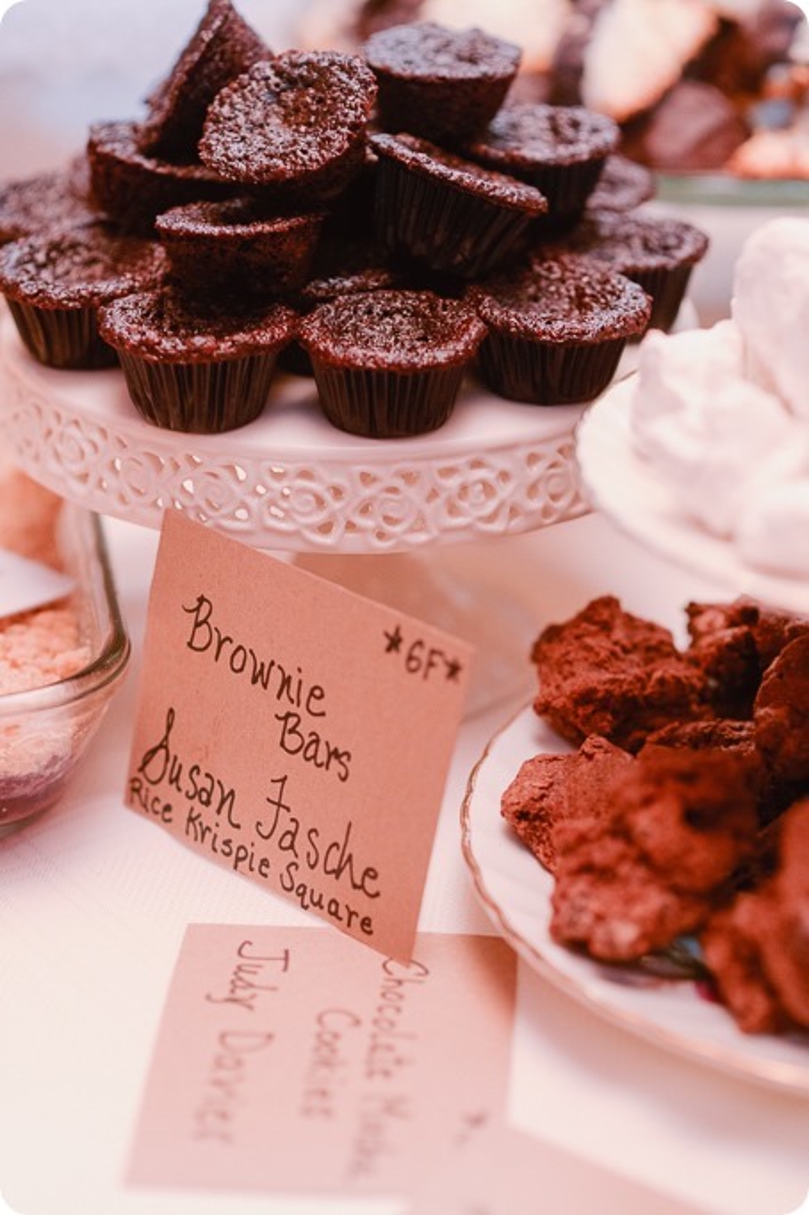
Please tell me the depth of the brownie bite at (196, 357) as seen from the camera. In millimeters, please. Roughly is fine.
444mm
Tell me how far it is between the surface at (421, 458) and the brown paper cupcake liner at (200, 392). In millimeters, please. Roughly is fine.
56mm
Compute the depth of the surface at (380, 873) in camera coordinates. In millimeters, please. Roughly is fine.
433mm
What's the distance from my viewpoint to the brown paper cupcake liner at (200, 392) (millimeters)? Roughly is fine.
451mm
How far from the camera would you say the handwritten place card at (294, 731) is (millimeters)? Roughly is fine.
445mm
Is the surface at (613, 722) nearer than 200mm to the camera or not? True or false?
false
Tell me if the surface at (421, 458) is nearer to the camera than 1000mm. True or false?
true
